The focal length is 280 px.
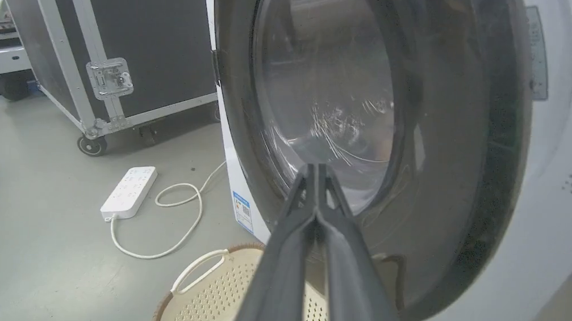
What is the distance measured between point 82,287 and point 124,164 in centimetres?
56.1

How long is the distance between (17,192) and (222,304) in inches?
36.23

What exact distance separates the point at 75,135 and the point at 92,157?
296 millimetres

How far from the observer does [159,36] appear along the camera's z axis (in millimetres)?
1051

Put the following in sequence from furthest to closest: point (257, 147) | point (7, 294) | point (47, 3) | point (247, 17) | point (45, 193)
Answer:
1. point (45, 193)
2. point (47, 3)
3. point (7, 294)
4. point (257, 147)
5. point (247, 17)

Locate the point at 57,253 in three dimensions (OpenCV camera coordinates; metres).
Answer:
(-0.601, 0.246, 0.759)

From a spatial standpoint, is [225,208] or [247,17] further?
[225,208]

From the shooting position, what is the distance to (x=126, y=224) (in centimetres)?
84.7

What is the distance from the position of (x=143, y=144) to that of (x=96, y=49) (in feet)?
1.500

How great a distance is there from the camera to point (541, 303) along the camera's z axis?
268mm

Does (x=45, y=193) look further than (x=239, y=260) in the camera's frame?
Yes

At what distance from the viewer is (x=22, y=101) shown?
6.058 ft

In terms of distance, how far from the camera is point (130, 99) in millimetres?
1066

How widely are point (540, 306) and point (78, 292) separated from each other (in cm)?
85.7

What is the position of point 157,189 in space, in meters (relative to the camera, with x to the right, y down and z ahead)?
(-0.440, 0.098, 0.986)

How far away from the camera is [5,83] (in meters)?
1.728

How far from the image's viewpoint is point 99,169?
111.1 cm

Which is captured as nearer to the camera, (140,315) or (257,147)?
(257,147)

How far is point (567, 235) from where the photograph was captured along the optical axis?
22.9 cm

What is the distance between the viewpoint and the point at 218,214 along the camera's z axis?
0.866 metres

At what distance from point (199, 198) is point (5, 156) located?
3.245ft

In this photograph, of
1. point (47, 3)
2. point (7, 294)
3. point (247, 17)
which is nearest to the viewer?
point (247, 17)

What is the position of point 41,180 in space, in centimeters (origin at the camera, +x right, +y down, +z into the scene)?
(-89.7, 7.2, 106.3)
